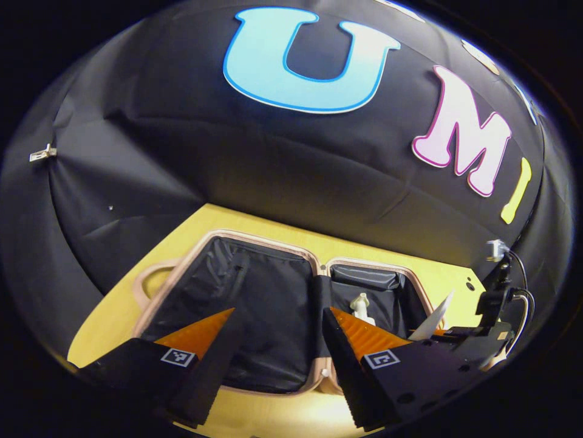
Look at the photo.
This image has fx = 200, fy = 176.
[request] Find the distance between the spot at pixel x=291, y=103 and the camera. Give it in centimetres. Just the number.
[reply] 28.0
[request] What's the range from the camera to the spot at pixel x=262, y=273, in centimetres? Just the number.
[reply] 32.3
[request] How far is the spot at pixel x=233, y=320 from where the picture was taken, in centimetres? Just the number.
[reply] 12.0
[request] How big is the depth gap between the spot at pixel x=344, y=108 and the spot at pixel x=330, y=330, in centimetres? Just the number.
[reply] 16.5
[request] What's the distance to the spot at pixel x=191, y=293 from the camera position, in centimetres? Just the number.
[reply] 24.8
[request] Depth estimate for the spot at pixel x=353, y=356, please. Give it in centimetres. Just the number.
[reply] 7.2
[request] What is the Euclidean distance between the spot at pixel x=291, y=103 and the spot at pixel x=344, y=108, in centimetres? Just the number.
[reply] 8.9
